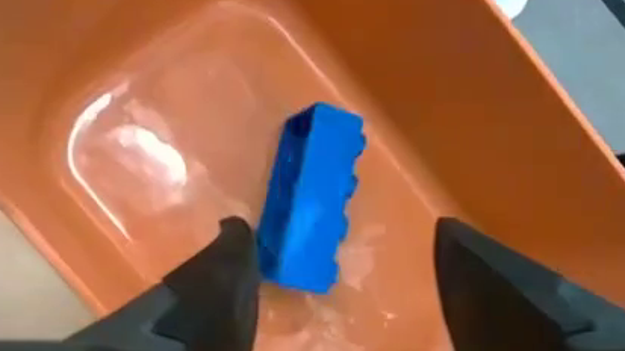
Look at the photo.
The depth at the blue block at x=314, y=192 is 17 centimetres.
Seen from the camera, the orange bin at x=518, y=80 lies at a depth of 16 centimetres.
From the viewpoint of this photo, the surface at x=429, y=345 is 21 centimetres away.
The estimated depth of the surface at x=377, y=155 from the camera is 21 centimetres.
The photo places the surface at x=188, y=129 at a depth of 19 centimetres.
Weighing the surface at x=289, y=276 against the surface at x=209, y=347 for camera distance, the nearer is the surface at x=209, y=347.
